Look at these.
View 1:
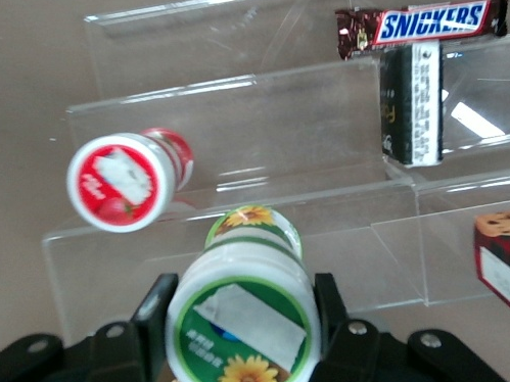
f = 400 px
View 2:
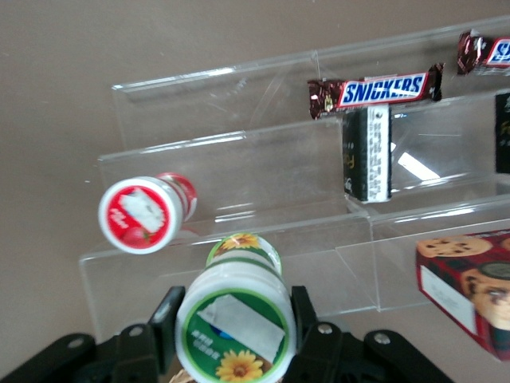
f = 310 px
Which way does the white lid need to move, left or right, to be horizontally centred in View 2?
Right.

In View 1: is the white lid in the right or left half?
Left.

